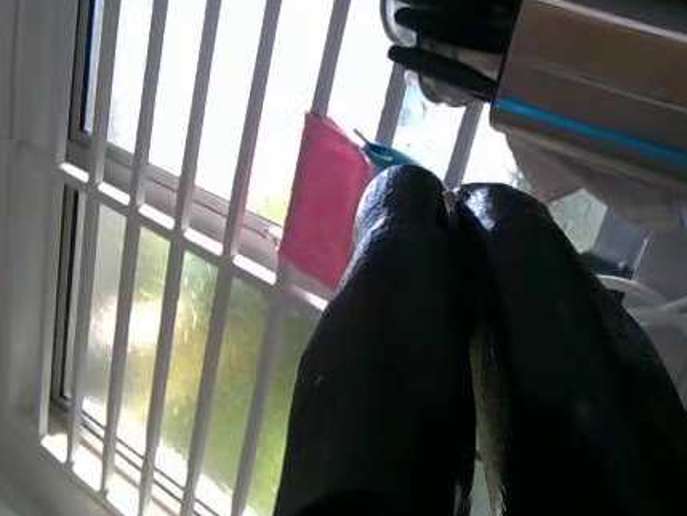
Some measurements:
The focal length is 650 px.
### As seen in the photo, which lies farther from the camera: the spot at pixel (x=191, y=430) or the spot at pixel (x=412, y=189)?
the spot at pixel (x=191, y=430)

### As seen in the photo, which lies farther from the camera: the spot at pixel (x=535, y=12) or the spot at pixel (x=586, y=169)?
the spot at pixel (x=586, y=169)

### Range to the spot at pixel (x=184, y=452)? A rough figure will do.
117 centimeters

### The spot at pixel (x=66, y=28) — depth? A rough figure will do.
106 centimeters

### the depth at the spot at pixel (x=108, y=180)? A rough figure will do.
110 centimeters

